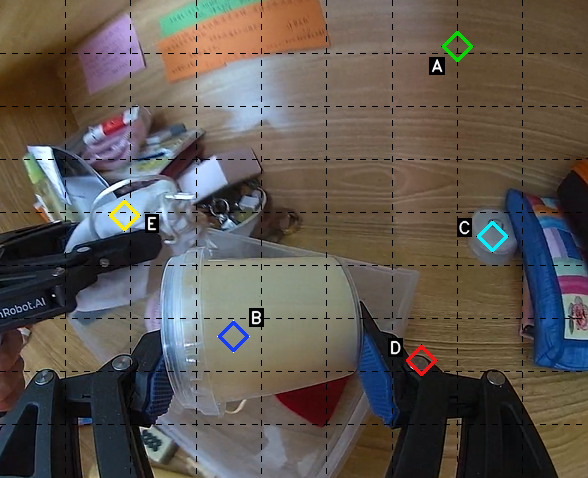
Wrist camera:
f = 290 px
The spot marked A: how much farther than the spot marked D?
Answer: Around 111 mm, I think.
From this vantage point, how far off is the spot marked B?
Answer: 84 mm.
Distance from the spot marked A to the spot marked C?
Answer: I'd say 192 mm.
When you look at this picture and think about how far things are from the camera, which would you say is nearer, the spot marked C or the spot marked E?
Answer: The spot marked E is closest.
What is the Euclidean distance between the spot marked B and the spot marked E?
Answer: Around 105 mm.
